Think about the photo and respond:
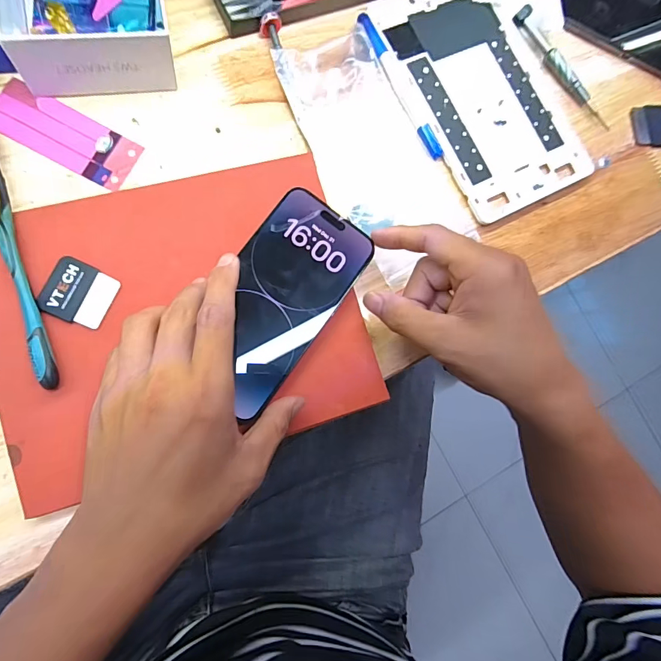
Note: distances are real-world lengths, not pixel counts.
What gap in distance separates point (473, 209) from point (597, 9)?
0.761ft

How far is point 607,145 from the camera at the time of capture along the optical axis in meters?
0.381

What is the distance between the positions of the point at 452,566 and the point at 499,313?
99.6cm

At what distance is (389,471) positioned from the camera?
429 mm

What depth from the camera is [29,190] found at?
255 millimetres

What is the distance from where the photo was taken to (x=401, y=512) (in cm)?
43.4

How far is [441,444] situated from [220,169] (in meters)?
0.951

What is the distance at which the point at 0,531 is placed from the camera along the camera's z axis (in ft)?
0.694

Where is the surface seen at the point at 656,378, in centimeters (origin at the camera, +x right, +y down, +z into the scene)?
(117.3, 18.2, 154.8)

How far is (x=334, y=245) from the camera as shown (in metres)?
0.281

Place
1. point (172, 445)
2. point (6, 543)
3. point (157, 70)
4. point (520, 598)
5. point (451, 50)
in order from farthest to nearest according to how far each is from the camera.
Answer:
point (520, 598), point (451, 50), point (157, 70), point (6, 543), point (172, 445)

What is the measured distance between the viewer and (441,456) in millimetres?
1054

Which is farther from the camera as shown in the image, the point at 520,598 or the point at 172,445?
the point at 520,598

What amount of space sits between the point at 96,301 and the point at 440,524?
104.1 centimetres

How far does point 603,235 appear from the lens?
36.6cm

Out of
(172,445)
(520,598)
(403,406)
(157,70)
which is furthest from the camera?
(520,598)

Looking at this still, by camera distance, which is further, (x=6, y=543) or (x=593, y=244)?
(x=593, y=244)

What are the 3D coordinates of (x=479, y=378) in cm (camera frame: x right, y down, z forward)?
(8.7, 2.9, 24.2)

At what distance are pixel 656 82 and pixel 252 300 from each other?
42.7cm

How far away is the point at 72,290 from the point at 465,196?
0.998 ft

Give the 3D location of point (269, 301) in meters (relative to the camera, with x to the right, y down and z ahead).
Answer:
(-0.043, -0.019, 0.265)

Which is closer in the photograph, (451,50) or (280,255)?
(280,255)

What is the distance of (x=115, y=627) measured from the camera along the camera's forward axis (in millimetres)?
158
